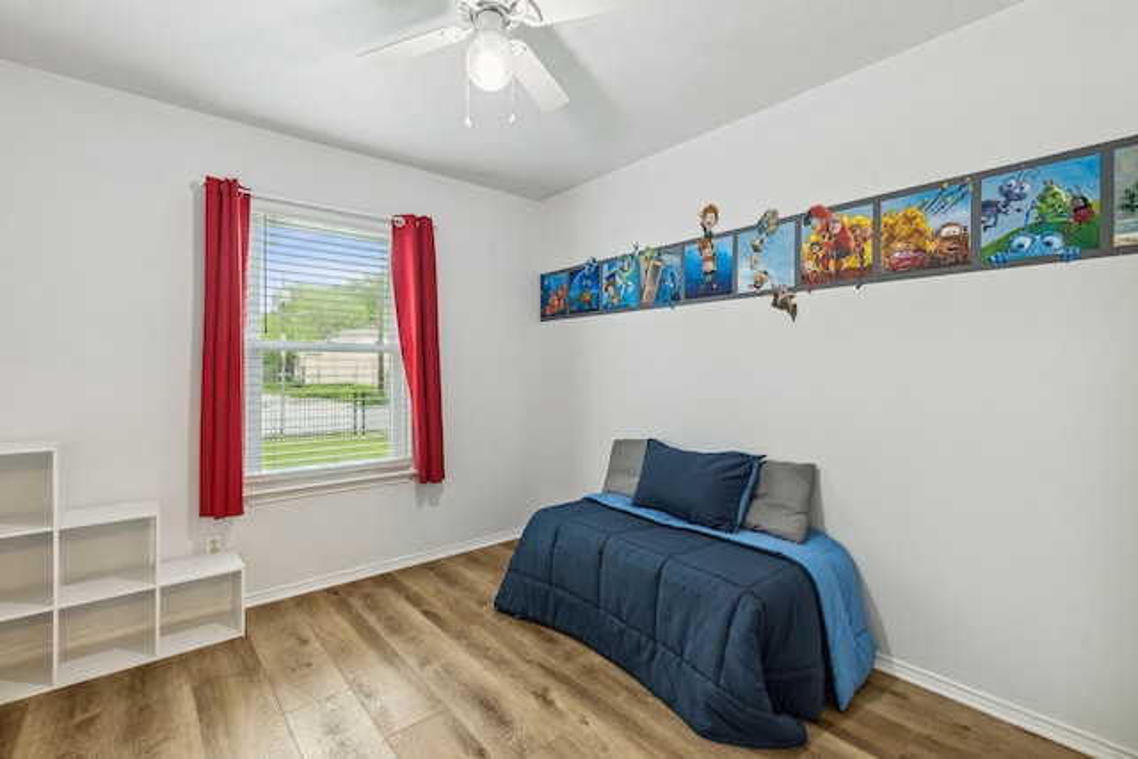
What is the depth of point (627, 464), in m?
3.139
